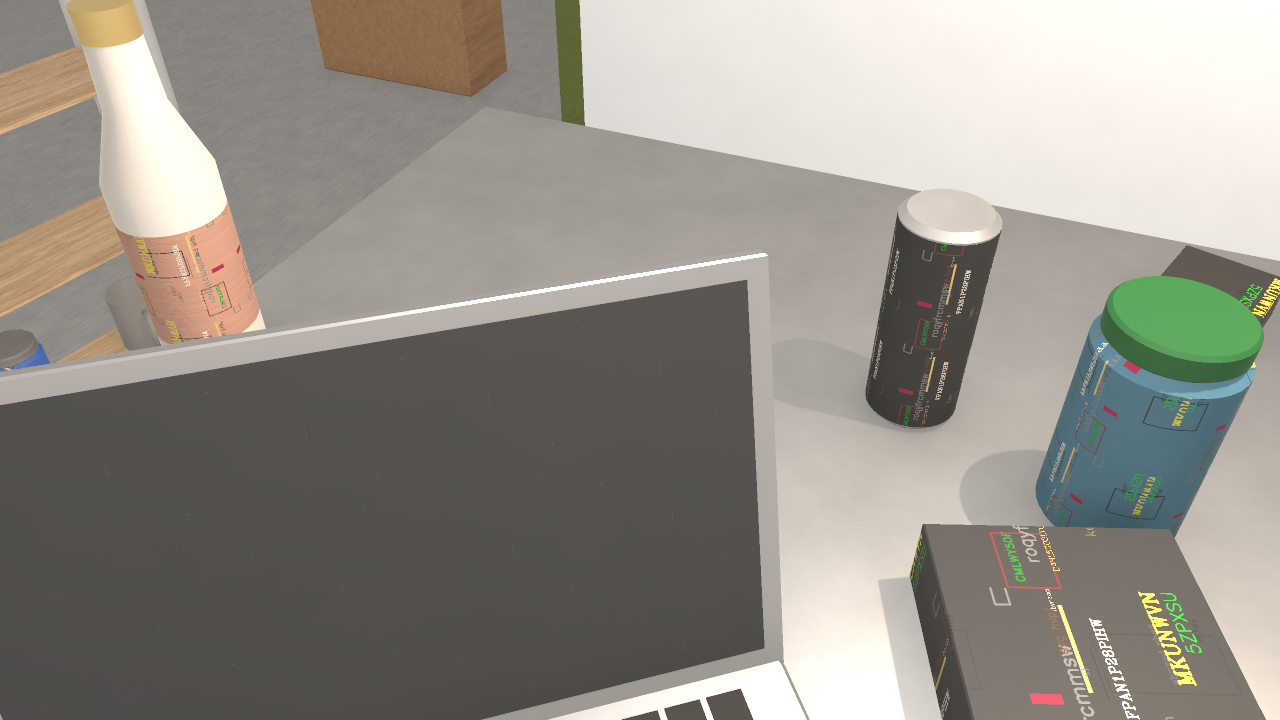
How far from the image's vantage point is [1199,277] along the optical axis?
65.5cm

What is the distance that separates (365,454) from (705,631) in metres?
0.17

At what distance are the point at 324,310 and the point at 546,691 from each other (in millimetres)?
358

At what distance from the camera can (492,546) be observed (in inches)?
15.30

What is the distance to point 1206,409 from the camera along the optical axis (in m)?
0.44

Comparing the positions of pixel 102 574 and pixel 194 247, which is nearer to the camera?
pixel 102 574

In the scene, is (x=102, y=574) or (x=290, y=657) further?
(x=290, y=657)

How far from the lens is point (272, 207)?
233.1cm

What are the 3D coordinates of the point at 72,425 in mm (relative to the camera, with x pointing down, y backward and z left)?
(22, -331, 189)

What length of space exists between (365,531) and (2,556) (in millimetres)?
120

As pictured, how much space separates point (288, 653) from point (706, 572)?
169mm

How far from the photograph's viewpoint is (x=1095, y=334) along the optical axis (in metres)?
0.47

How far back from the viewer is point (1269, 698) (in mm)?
445

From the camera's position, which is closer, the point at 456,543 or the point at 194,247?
the point at 456,543

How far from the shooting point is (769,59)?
1029mm

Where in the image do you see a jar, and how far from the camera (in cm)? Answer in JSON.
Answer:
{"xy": [1148, 405], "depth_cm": 44.5}

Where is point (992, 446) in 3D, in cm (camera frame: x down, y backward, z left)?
(5.0, -57.2, -20.3)

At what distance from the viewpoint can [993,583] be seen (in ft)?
1.46

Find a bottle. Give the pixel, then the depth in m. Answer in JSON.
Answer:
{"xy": [162, 187], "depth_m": 0.522}
